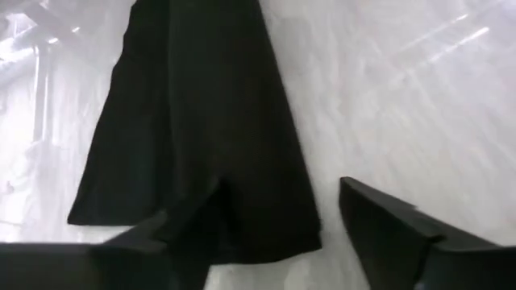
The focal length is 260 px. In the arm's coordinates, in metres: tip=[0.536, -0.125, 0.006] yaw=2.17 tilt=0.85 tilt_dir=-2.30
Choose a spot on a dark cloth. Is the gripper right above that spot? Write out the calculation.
Dark cloth: pixel (196, 137)
Going straight down, the gripper lands at: (286, 195)
Error right in the picture ≈ -0.044 m
Error up in the picture ≈ 0.033 m
Picture right, in the arm's axes = (cos(yaw), sin(yaw)) = (cos(2.17), sin(2.17)) = (-0.564, 0.826)
Picture up, in the arm's axes = (-sin(yaw), cos(yaw)) = (-0.826, -0.564)
Move = error right × picture right + error up × picture up = -0.044 × (-0.564, 0.826) + 0.033 × (-0.826, -0.564) = (-0.002, -0.055) m
Target = tip + move = (0.536, -0.125) + (-0.002, -0.055) = (0.534, -0.180) m
Distance to move = √((-0.002)² + (-0.055)²) = 0.055 m
Lined up (within 0.02 m)? 0.055 ≥ 0.02, so no
